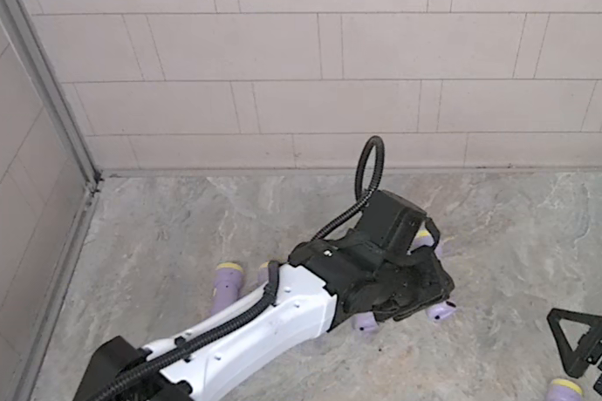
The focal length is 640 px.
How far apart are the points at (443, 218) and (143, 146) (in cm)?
57.9
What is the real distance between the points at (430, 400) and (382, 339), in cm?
12.0
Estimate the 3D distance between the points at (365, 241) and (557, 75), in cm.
60.9
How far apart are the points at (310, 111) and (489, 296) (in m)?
0.454
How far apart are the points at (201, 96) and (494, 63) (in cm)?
50.7
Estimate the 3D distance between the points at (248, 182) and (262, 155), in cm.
6.3
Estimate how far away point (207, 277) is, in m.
1.059
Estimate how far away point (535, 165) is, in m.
1.253
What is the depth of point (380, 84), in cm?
110.8
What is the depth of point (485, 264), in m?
1.079
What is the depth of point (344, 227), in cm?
112.9
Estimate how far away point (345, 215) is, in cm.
68.0
